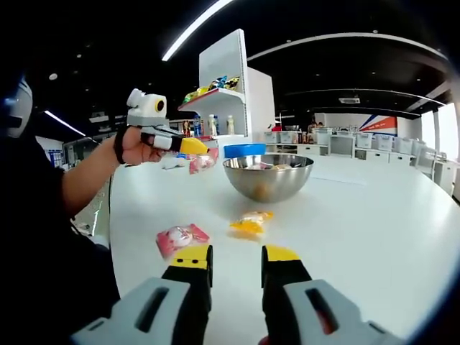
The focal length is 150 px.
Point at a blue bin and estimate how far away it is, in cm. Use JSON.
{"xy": [232, 151], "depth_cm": 105.0}
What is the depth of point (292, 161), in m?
0.38
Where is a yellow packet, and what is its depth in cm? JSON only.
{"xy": [251, 221], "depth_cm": 22.7}
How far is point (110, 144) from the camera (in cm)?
23.1
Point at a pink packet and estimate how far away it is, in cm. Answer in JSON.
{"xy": [175, 238], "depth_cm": 18.6}
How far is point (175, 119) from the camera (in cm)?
579.3
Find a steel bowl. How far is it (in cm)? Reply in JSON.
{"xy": [269, 185], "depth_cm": 25.4}
